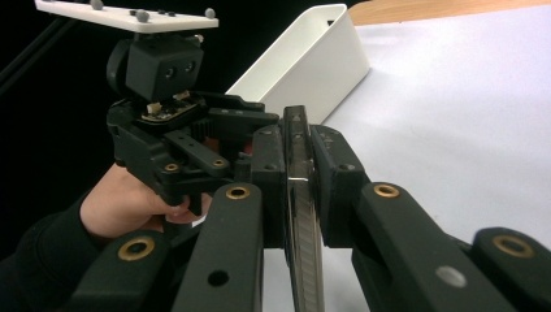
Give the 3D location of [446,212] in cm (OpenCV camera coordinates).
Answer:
(13.7, 4.5, 22.4)

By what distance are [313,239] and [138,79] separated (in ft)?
0.474

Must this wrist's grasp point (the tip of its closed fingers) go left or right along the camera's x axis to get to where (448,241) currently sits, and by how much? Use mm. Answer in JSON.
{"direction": "right", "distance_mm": 26}

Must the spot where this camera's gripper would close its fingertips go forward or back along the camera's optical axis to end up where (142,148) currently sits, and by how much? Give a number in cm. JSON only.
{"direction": "forward", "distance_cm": 3.2}

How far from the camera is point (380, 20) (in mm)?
494

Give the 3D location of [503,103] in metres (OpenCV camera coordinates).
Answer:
(0.203, -0.046, 0.249)

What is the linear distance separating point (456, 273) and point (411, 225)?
0.014 meters

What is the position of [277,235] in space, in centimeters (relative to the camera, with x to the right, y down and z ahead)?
(0.1, 2.3, 8.2)

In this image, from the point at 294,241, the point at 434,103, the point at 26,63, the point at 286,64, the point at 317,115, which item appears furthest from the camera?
the point at 26,63

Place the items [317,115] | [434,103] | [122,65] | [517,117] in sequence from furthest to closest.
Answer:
[317,115] > [434,103] > [517,117] > [122,65]

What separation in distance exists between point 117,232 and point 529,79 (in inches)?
14.81

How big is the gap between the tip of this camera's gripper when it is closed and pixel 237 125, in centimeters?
9.4

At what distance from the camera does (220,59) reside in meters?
1.131

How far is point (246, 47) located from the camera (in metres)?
1.152

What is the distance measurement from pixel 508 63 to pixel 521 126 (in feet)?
0.268

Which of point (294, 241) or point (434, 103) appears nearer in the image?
point (294, 241)

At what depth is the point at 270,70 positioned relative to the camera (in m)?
0.412

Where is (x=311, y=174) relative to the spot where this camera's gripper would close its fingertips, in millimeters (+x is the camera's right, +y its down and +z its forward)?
(3, 0, -22)

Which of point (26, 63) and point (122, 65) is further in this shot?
point (26, 63)

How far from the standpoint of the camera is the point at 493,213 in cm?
20.4

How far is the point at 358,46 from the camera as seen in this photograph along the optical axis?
35.7 cm

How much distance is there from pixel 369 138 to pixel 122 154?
0.824ft

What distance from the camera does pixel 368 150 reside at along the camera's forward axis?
31.1 cm

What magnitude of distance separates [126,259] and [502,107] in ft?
1.005

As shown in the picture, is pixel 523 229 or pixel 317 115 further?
pixel 317 115

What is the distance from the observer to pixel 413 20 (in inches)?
17.04

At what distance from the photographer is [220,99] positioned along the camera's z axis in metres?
0.210
